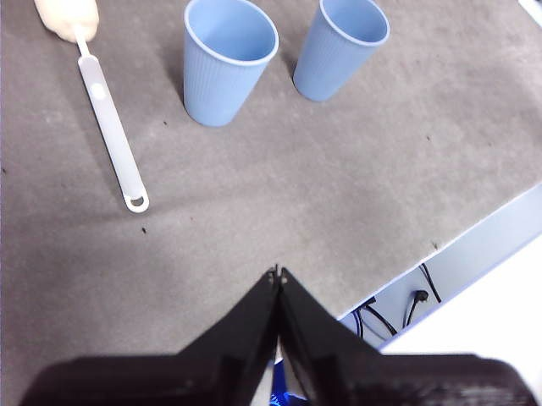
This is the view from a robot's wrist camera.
By how much should the gripper move forward to bring its tips level with the ribbed blue cup @ (335, 38)?

Estimated 30.1 cm.

Where does the handle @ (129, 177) sit laterally compared with the fingertips?

13.1 cm left, approximately.

how to center the jaws on the ribbed blue cup @ (335, 38)? left or right, up or down, how much

That's 5.8 cm right and 9.1 cm up.

Forward gap along the approach axis between gripper tips and the handle?

That'd be 21.2 cm.

